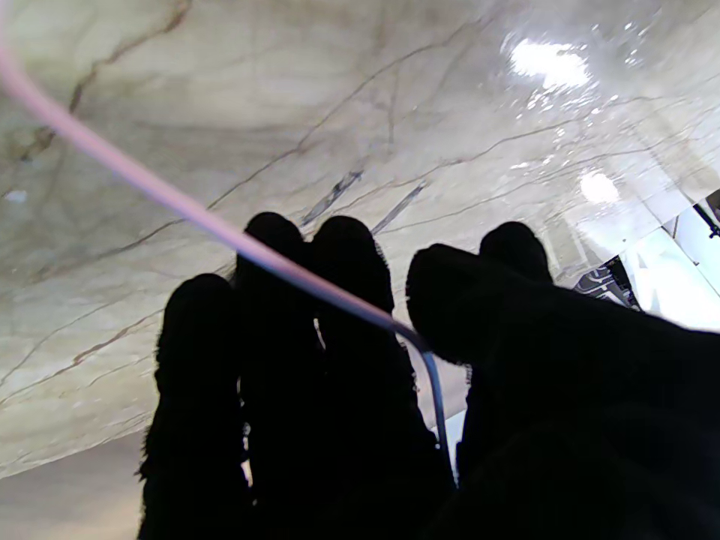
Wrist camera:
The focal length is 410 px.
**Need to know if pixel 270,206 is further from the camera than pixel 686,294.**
Nope.

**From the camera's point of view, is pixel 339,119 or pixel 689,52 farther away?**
Pixel 689,52.

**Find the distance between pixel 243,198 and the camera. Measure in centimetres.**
17.0 cm.

